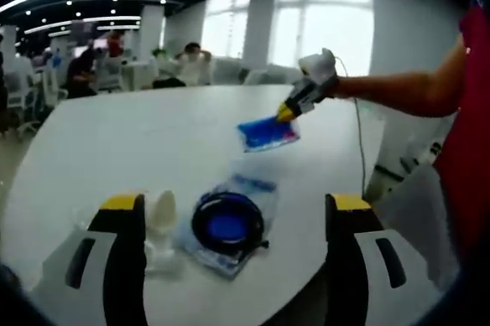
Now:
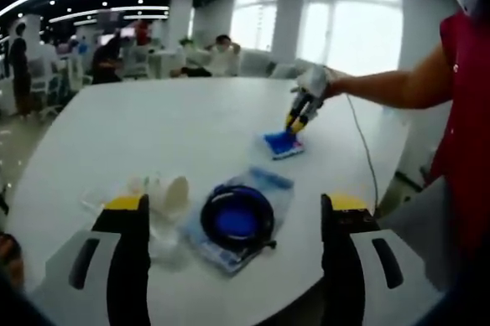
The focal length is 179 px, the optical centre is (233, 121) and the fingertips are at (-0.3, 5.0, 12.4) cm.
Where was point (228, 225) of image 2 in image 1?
[220, 231]
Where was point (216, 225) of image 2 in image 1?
[209, 231]
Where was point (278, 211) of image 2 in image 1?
[266, 213]
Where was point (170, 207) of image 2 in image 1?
[160, 222]
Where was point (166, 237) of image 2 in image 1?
[161, 249]
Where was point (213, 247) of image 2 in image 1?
[209, 253]
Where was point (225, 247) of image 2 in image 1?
[220, 252]
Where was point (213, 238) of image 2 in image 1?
[207, 245]
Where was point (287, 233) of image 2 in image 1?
[277, 233]
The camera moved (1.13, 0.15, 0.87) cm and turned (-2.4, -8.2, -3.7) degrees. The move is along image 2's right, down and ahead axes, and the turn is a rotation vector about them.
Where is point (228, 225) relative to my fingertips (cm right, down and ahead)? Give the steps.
Match in image 1: (220, 231)
Lens distortion: too large to triangulate
Estimated depth ≈ 23.5 cm
Right of the camera ≈ -0.8 cm
Down from the camera ≈ 15.7 cm
Offset = (right, down, depth) − fingertips = (-0.8, 15.7, 23.5) − (-0.3, 5.0, 12.4) = (-0.5, 10.7, 11.1) cm
Is that point where the fingertips would close? no
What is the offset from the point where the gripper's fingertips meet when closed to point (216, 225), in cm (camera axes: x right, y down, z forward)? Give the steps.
Match in image 1: (209, 231)
Lens distortion: too large to triangulate
Estimated depth ≈ 23.3 cm
Right of the camera ≈ -2.5 cm
Down from the camera ≈ 15.5 cm
Offset = (right, down, depth) − fingertips = (-2.5, 15.5, 23.3) − (-0.3, 5.0, 12.4) = (-2.2, 10.5, 10.9) cm
Is that point where the fingertips would close? no
